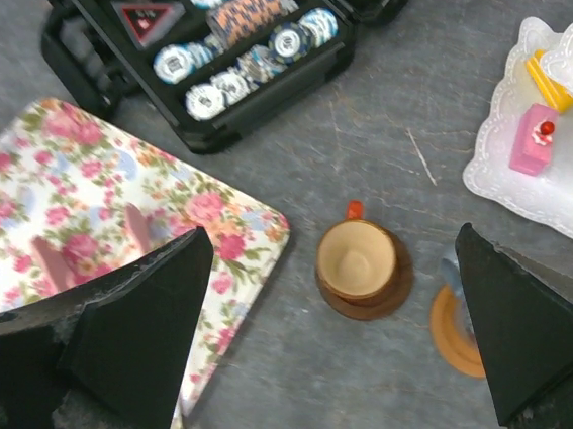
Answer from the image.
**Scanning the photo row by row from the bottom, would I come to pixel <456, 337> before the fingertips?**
yes

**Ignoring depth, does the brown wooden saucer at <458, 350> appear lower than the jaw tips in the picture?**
yes

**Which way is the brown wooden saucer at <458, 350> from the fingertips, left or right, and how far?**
106 millimeters right

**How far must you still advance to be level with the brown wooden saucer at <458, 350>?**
about 49 millimeters

